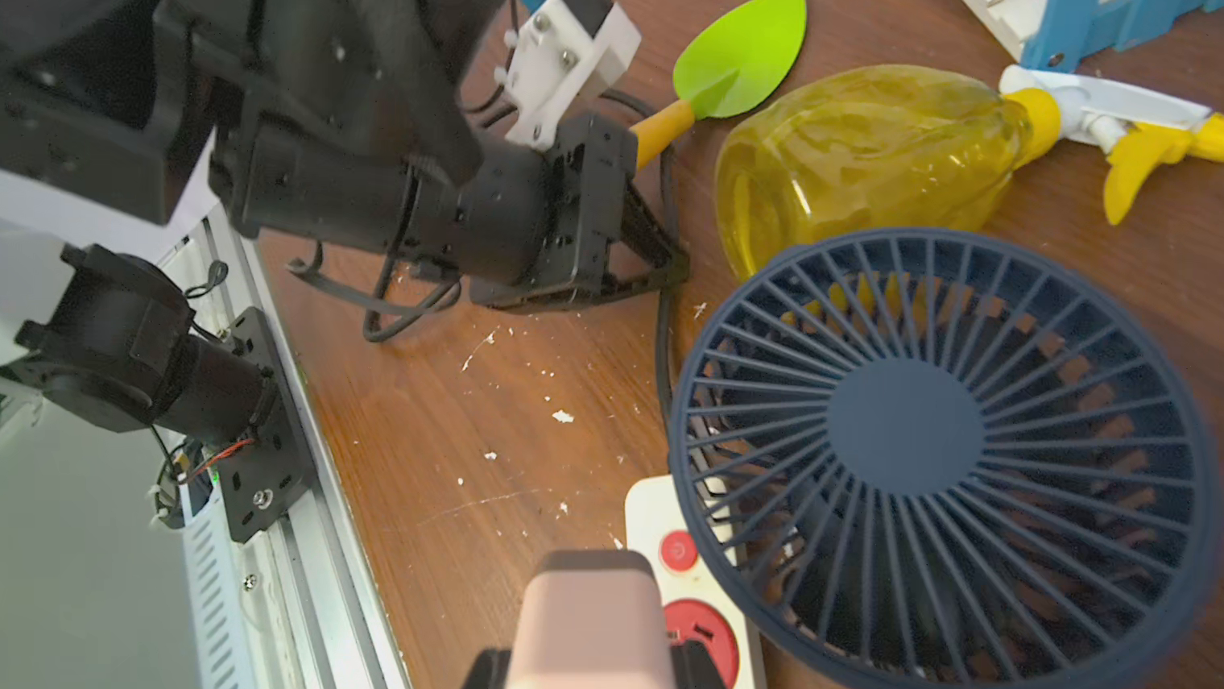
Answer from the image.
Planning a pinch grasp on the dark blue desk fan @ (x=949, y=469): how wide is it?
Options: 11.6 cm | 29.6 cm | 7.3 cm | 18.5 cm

11.6 cm

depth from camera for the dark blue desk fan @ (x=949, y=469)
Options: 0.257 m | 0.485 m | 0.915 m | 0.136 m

0.136 m

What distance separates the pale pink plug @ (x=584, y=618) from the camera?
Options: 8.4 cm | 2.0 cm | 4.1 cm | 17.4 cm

8.4 cm

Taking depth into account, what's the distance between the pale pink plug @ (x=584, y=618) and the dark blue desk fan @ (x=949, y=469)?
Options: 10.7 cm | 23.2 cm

10.7 cm

